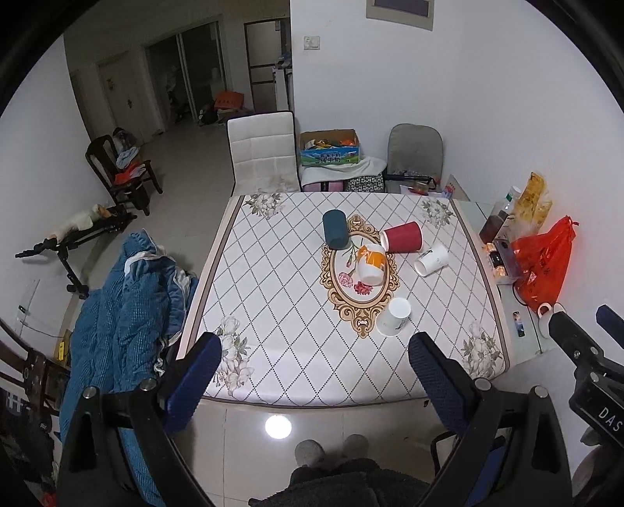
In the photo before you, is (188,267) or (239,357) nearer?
(239,357)

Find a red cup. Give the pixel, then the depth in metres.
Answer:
[403, 237], 0.635 metres

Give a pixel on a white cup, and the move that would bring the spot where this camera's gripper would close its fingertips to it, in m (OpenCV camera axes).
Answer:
(432, 260), offset (0.327, -0.047, 0.470)

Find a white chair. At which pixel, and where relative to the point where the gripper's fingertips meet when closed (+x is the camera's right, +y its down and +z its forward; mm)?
(263,152), offset (-300, -717, 1188)

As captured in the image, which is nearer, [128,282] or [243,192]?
[128,282]

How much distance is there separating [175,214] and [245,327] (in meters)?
1.926

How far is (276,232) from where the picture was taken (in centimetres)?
74.0

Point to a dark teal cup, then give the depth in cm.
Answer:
[334, 229], 66.9 cm

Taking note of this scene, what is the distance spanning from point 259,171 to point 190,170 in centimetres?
166.3

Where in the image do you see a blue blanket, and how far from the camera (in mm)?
[125, 304], 798 mm

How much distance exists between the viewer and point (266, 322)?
0.560m

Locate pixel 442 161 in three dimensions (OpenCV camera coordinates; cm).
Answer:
(88.6, -70.7, 135.1)

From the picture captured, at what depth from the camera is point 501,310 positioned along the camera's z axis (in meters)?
0.546

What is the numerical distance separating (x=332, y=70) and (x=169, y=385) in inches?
58.90

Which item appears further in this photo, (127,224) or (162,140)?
(162,140)

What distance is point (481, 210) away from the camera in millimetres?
824

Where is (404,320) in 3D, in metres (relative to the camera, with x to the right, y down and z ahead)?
(0.197, 0.120, 0.479)

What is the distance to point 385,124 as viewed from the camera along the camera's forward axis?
126.9 centimetres

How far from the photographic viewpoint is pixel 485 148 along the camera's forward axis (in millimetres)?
864

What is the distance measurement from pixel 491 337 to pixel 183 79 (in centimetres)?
511.8

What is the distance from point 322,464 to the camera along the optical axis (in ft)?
2.642

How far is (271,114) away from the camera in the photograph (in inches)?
45.66

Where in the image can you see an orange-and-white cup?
(371, 263)
